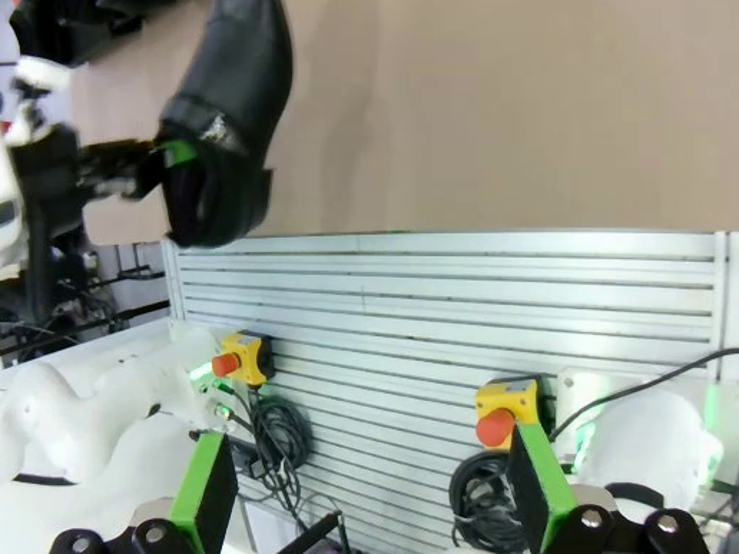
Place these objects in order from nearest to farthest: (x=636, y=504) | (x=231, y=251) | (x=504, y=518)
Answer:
(x=636, y=504) → (x=504, y=518) → (x=231, y=251)

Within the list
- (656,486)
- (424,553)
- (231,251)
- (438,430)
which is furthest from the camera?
(231,251)

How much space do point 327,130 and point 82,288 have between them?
9.166ft

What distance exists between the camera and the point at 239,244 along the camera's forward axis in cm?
90.0

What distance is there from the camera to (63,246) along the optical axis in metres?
2.970

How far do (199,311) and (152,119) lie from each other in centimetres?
41.3

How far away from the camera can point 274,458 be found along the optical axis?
0.929 metres

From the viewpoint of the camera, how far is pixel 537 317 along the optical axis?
0.607m

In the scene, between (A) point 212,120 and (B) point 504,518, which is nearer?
(A) point 212,120

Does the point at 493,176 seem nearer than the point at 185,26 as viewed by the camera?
Yes

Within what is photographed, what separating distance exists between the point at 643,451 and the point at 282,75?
1.630ft

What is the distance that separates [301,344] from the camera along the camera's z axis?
0.859m

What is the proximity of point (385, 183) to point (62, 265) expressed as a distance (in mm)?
2993

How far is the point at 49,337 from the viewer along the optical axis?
9.907 ft

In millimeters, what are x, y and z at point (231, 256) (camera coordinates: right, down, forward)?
(-250, -37, 921)

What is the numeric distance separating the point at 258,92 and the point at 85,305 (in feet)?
10.884

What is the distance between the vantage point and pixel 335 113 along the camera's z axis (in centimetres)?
55.0

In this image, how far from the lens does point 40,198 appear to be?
0.343 m

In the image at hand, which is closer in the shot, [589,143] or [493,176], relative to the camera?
[589,143]

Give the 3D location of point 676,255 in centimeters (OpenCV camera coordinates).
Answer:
(33.1, -2.5, 49.5)

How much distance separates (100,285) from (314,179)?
249.0 centimetres

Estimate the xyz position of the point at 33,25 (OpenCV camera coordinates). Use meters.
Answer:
(-0.566, -0.434, 0.678)

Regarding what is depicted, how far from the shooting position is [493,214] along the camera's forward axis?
47.3cm
